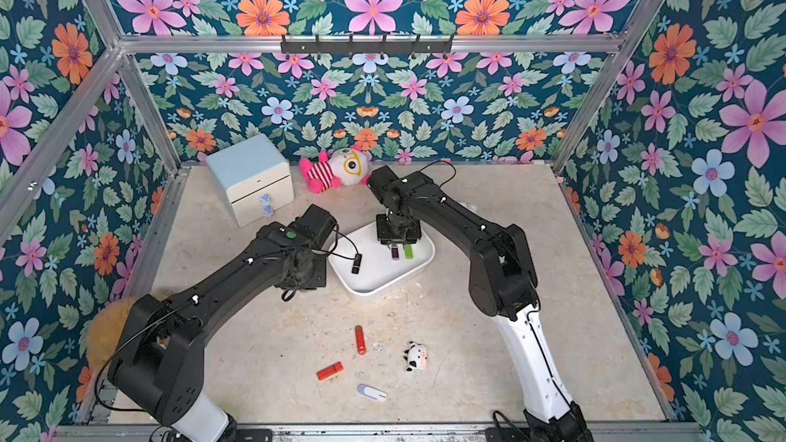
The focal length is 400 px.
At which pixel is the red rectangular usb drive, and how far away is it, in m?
(336, 368), 0.848 m
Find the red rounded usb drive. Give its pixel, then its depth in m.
(359, 330), 0.901 m
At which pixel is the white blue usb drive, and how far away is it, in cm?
(363, 388), 82.3 cm
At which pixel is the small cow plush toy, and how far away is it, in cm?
(415, 354), 84.6 cm
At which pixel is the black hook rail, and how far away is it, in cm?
(381, 46), 94.2 cm
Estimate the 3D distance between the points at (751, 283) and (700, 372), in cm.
21.2
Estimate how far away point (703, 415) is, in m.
0.769
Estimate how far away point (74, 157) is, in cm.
84.6
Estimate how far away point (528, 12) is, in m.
0.914
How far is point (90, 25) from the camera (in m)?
0.890
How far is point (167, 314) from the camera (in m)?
0.470
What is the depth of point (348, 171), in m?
1.118
